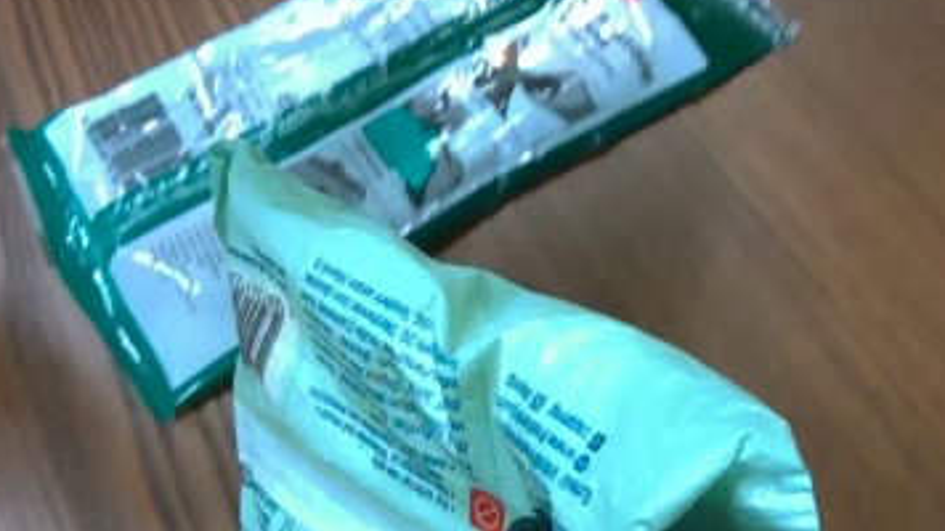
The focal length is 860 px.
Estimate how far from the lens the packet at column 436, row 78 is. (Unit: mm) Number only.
349
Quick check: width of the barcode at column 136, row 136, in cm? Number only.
3.0
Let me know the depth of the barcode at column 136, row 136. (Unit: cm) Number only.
34.0
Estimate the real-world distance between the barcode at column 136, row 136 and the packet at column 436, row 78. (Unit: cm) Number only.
12.1
